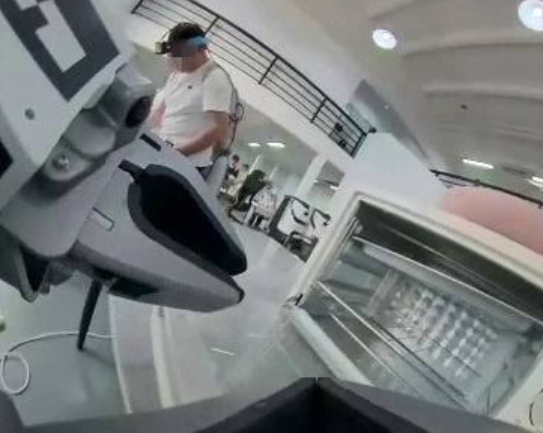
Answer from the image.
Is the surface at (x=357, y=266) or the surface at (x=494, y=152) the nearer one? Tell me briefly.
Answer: Should be the surface at (x=357, y=266).
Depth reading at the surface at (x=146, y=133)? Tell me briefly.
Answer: Around 0.13 m.
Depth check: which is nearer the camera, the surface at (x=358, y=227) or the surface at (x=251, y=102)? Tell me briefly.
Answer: It looks like the surface at (x=358, y=227) is nearer.
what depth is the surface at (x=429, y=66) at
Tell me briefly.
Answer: 4.37 m, roughly.
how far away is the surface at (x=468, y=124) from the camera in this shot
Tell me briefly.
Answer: The depth is 4.66 m.
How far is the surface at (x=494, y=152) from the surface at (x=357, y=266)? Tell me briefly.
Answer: I'd say 7.37 m.
